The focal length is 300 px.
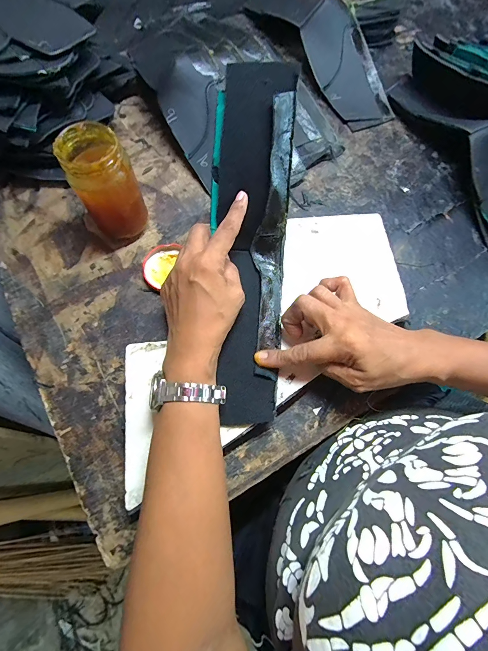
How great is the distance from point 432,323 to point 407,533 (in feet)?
0.820

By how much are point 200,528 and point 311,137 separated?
0.456 m

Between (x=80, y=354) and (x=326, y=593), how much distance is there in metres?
0.287

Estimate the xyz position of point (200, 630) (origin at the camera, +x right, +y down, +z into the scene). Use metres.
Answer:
(-0.027, 0.190, 0.190)

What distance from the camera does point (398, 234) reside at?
386 mm

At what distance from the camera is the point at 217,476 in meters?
0.234

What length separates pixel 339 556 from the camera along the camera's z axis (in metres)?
0.178

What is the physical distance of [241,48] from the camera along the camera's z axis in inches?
15.61

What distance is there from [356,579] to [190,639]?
0.112m

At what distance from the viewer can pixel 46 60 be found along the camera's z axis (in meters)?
0.313

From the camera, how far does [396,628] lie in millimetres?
141

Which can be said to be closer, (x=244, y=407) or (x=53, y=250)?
(x=244, y=407)

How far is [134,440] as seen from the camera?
10.69 inches

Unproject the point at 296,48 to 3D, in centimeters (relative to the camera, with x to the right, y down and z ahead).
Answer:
(8.2, -43.4, 47.7)

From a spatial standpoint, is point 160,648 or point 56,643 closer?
point 160,648

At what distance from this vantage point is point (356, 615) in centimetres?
15.2

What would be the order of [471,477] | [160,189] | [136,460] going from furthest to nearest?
[160,189]
[136,460]
[471,477]

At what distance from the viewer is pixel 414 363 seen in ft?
0.858

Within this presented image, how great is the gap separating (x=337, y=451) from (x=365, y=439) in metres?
0.028

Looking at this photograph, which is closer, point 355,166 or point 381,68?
point 355,166

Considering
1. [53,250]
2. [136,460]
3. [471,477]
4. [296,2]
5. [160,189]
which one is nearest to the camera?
[471,477]

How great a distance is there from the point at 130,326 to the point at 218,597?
246 mm

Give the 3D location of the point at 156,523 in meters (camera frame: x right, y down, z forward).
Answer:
(-0.060, 0.137, 0.210)
